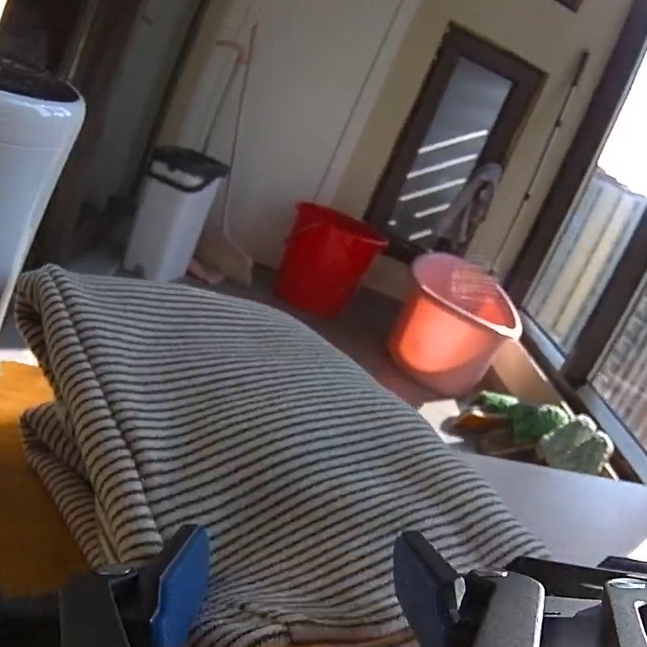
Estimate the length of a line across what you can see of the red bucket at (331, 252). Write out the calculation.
Physical size ≈ 29.0 cm
Edge pixels: (285, 246), (361, 278)
Apparent size = √((361 − 285)² + (278 − 246)²) = 82 px
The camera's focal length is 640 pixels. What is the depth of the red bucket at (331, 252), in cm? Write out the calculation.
Distance from the camera = focal length × physical size / apparent size = 640 × 29.0 / 82 = 226.3 cm
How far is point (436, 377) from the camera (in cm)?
203.4
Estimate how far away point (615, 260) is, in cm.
198.2
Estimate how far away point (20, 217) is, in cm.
23.3
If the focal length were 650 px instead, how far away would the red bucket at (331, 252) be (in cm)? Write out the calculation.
Distance from the camera = focal length × physical size / apparent size = 650 × 29.0 / 82 = 229.9 cm
